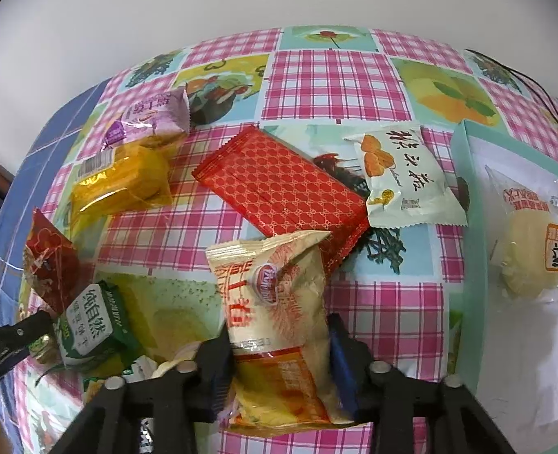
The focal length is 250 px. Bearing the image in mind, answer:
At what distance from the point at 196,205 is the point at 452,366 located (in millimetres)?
191

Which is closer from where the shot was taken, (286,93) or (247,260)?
(247,260)

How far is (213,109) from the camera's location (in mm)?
206

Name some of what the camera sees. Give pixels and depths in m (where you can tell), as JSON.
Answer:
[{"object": "round cake", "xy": [537, 264]}, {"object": "flat wafer pack", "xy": [282, 188], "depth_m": 0.149}, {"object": "biscuit pack", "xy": [90, 329], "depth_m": 0.113}, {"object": "cashew bag", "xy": [406, 182], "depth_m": 0.128}, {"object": "table", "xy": [357, 300], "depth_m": 0.125}, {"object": "tray", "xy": [467, 219], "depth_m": 0.120}]

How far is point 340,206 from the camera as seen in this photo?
137 millimetres

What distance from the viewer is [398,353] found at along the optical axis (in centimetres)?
10.9

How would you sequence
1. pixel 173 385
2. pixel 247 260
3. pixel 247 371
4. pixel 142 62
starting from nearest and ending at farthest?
pixel 173 385 < pixel 247 371 < pixel 247 260 < pixel 142 62

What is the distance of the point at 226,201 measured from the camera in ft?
0.516

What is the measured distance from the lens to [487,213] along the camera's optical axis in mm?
128

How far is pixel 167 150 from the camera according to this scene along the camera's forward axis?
0.176 metres

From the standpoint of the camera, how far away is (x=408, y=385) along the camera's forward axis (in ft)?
0.201

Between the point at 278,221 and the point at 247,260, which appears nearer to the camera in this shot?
the point at 247,260

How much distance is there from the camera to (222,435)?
3.95 inches

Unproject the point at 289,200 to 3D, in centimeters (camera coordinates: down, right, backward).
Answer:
(-1.5, 0.6, -14.4)

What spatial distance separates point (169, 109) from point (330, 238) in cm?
16.2

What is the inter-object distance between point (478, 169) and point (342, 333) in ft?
0.531

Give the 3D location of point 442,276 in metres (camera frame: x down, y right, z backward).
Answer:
(0.026, 0.094, -0.121)

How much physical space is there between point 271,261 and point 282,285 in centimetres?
1.1
